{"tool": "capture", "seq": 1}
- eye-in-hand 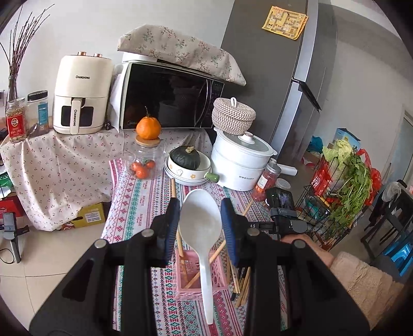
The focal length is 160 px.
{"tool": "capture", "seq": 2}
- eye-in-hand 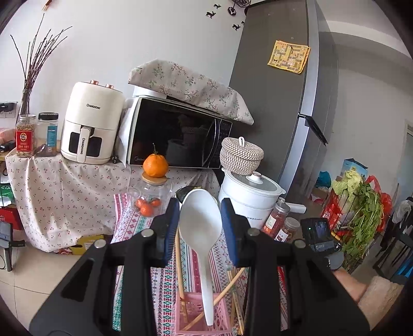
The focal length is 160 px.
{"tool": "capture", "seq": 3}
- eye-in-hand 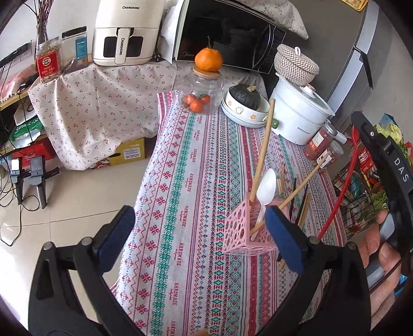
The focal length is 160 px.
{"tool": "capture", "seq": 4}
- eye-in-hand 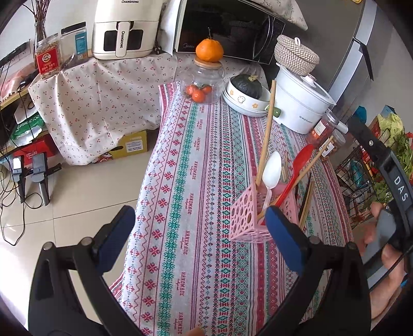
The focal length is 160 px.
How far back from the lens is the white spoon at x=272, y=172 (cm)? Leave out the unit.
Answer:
18.4
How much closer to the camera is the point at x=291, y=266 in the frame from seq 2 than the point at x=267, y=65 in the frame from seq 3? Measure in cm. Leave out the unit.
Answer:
50.4
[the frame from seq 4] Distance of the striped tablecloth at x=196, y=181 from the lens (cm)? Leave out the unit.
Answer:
30.3
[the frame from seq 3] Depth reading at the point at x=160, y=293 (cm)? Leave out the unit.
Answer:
17.4
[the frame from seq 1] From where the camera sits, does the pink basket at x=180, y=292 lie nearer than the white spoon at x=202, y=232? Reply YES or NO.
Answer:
NO.
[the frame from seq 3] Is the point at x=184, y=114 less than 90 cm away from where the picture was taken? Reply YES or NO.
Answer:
YES.
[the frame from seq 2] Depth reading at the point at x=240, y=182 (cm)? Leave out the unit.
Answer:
49.8
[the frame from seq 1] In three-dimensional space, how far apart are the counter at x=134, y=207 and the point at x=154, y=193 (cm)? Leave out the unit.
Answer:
8.5
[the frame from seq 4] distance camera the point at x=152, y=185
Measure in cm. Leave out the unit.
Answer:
27.9
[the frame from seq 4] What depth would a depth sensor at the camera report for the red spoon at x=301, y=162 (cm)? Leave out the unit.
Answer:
19.5
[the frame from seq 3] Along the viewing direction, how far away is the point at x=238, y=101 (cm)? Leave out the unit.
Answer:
42.9
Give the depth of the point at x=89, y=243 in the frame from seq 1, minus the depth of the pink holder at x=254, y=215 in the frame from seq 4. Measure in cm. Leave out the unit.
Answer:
32.0
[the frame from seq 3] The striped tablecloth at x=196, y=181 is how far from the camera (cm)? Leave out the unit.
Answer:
32.0
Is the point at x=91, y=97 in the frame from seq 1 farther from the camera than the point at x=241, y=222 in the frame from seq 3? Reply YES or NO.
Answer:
YES.
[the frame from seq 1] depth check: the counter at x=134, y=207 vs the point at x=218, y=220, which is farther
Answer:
counter at x=134, y=207
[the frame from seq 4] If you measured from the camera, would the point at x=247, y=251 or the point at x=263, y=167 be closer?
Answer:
point at x=263, y=167
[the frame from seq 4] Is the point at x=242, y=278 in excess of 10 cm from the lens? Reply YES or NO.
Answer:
YES.
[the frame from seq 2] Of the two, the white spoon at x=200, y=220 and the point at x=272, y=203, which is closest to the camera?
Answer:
white spoon at x=200, y=220
